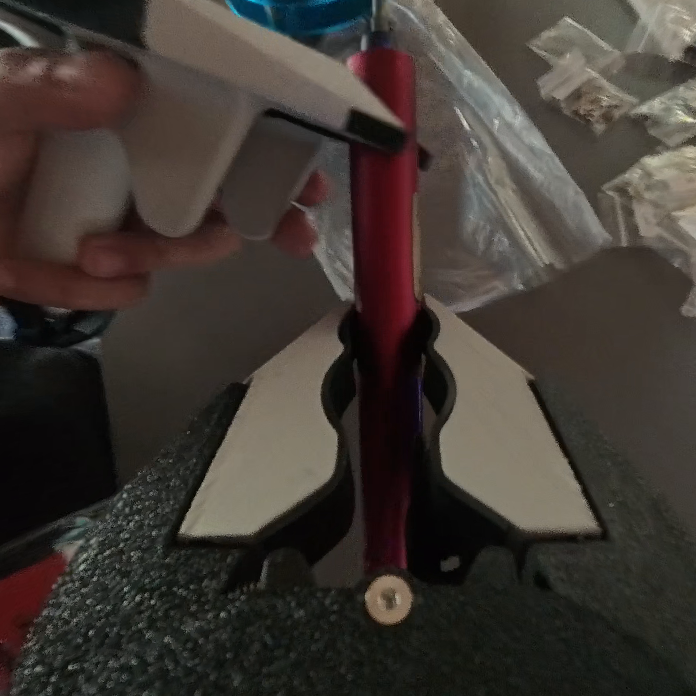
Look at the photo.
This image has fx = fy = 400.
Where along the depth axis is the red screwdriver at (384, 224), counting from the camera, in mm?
~109mm
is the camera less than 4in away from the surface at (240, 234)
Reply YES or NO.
NO
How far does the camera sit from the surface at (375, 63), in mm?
~105mm
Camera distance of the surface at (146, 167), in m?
~0.12m
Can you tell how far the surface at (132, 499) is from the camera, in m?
~0.07m
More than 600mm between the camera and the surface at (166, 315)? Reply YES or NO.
NO
